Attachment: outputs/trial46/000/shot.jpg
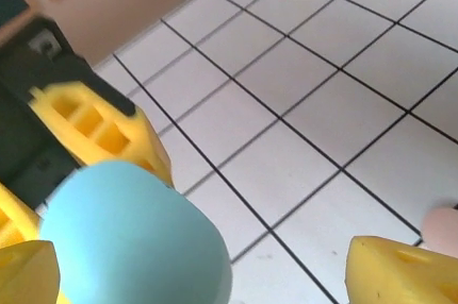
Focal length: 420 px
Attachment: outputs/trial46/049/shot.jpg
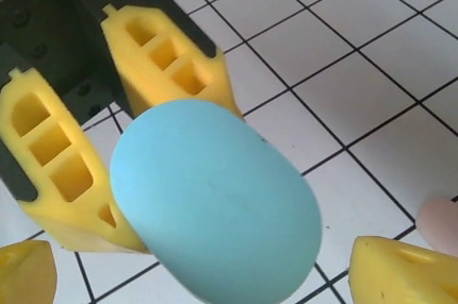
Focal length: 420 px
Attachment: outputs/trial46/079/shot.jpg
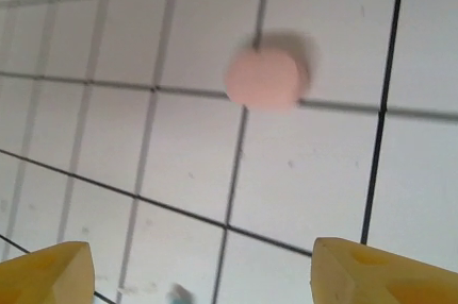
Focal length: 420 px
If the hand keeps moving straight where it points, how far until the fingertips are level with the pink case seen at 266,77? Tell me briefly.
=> Roughly 0.204 meters ahead of the tips.
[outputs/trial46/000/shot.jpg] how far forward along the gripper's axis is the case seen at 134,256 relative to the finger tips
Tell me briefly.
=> Around 0.010 meters to go.
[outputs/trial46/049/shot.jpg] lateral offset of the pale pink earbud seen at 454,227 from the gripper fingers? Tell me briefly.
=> Approximately 0.224 meters right.
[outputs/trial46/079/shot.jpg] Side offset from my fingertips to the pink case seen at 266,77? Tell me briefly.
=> It's 0.049 meters right.
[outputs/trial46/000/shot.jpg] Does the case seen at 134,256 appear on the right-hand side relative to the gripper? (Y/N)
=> N
